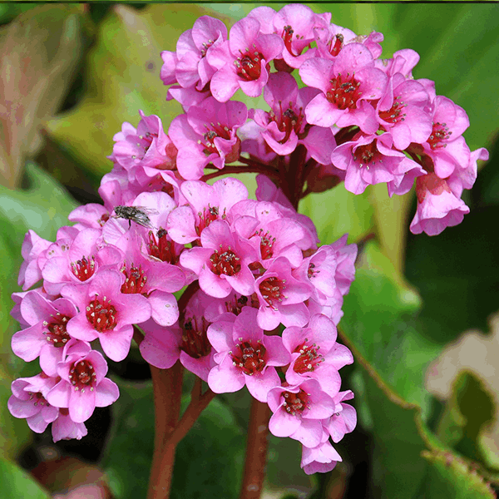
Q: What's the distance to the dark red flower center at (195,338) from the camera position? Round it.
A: 23 centimeters.
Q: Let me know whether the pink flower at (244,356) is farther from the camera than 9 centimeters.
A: Yes.
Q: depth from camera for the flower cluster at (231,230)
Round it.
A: 21 centimeters.
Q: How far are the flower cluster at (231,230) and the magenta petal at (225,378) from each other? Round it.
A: 3 centimeters.
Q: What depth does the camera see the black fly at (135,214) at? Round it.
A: 22 centimeters.
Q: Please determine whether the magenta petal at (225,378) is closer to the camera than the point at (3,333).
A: Yes.
